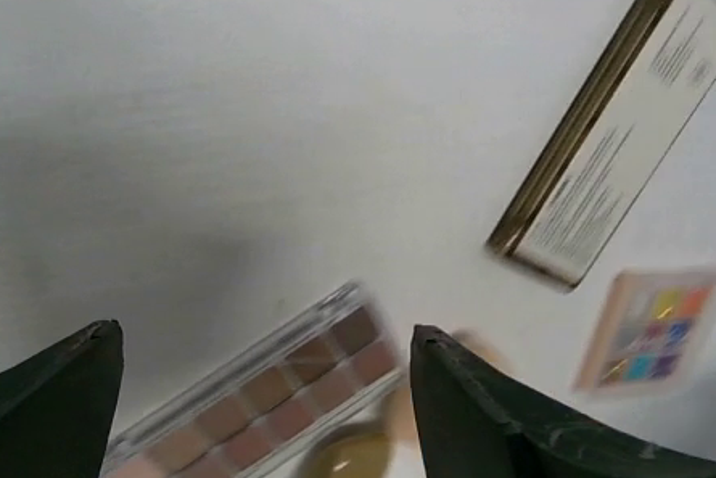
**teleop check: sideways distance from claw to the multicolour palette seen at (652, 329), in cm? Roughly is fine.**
20 centimetres to the right

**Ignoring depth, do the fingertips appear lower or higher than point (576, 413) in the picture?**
Higher

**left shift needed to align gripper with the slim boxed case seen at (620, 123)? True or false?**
False

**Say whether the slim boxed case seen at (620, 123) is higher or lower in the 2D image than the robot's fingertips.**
Higher

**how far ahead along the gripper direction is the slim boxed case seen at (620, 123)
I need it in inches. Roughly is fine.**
About 5 inches

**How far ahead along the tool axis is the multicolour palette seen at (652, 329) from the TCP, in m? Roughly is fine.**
About 0.10 metres

